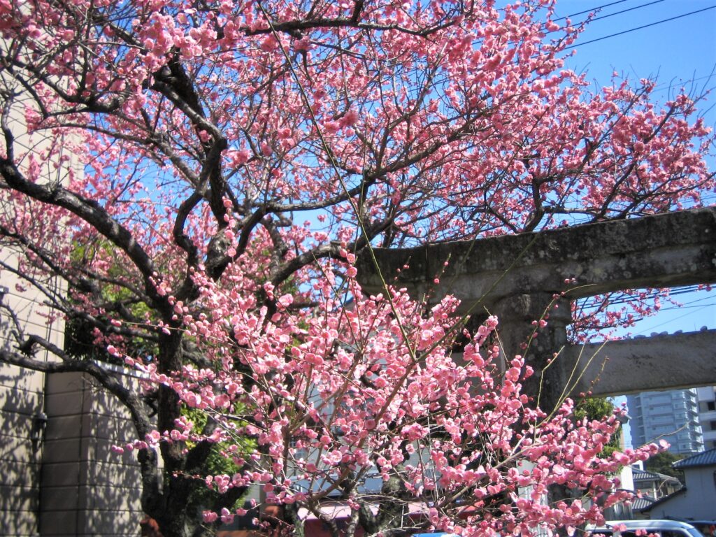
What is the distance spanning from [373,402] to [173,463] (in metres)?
2.52

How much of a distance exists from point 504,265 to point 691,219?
50.4 inches

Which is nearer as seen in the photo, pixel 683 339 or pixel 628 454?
pixel 628 454

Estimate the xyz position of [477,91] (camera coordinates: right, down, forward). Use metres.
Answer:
(1.21, -1.79, 6.57)

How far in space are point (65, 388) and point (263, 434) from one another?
7453 millimetres

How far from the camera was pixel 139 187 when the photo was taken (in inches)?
355

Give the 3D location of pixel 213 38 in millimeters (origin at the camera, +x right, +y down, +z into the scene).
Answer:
(-1051, -1677, 4727)

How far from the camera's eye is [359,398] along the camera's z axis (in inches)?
156

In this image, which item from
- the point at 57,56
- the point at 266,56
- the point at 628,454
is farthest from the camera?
the point at 266,56

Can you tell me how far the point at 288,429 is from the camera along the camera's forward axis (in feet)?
9.90

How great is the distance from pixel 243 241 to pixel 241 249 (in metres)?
0.10

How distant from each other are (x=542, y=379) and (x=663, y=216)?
1.44 meters

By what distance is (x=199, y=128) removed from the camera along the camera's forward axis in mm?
5863

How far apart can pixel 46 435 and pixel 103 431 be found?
83 centimetres

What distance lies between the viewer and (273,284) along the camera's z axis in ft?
21.2

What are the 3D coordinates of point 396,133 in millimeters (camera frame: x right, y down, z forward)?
(486, -1693, 8125)

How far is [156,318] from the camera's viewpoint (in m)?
11.0

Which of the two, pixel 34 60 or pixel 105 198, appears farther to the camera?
pixel 105 198

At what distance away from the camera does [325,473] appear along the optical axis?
10.3 feet

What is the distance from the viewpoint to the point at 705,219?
4391 millimetres

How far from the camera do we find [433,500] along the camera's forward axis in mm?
3338

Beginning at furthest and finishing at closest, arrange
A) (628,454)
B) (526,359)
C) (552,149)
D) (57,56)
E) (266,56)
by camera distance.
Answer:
(552,149)
(266,56)
(57,56)
(526,359)
(628,454)

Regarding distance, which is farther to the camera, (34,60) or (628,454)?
(34,60)
